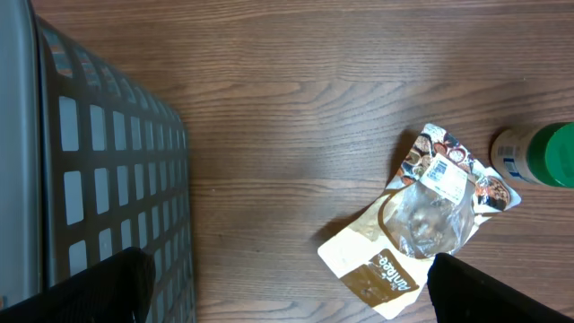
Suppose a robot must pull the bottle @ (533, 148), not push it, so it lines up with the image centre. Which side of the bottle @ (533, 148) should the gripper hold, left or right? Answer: Left.
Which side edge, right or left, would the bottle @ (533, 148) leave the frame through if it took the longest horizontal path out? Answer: Left.
